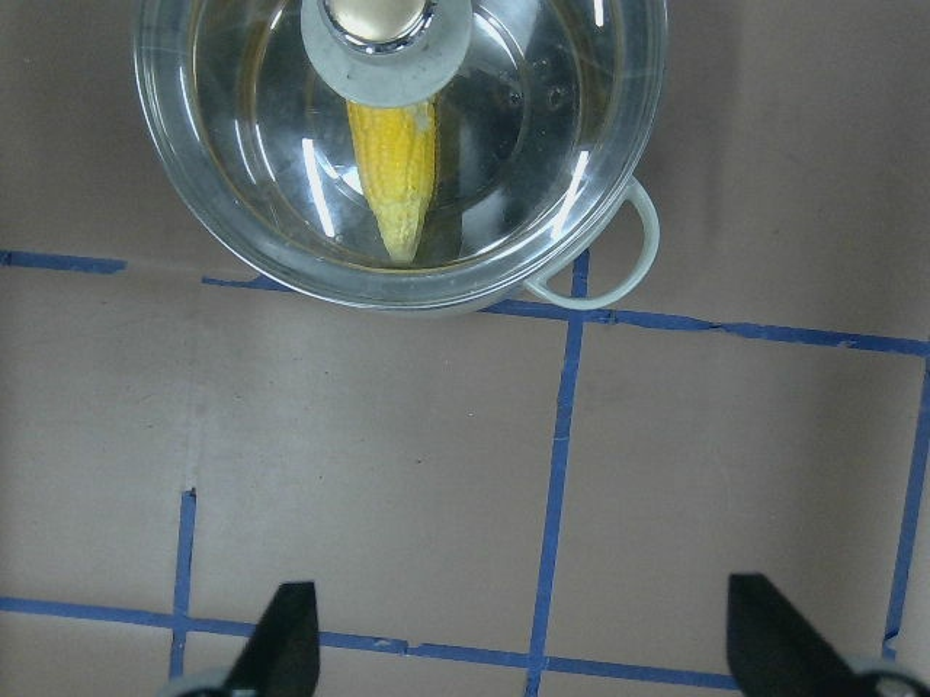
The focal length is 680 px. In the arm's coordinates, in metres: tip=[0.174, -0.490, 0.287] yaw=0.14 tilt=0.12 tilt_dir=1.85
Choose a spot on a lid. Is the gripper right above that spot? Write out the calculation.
Lid: at (433, 202)
Spot straight below the gripper: (495, 436)
Error right in the picture ≈ -0.034 m
Error up in the picture ≈ 0.145 m
Picture right, in the arm's axes = (cos(yaw), sin(yaw)) = (cos(0.14), sin(0.14)) = (0.990, 0.140)
Picture up, in the arm's axes = (-sin(yaw), cos(yaw)) = (-0.140, 0.990)
Move = error right * picture right + error up * picture up = -0.034 * (0.990, 0.140) + 0.145 * (-0.140, 0.990) = (-0.054, 0.139) m
New position = tip + move = (0.174, -0.490) + (-0.054, 0.139) = (0.120, -0.351) m
Length of the move = sqrt((-0.054)^2 + 0.139^2) = 0.149 m
Lined up (within 0.02 m)? 0.149 >= 0.02, so no
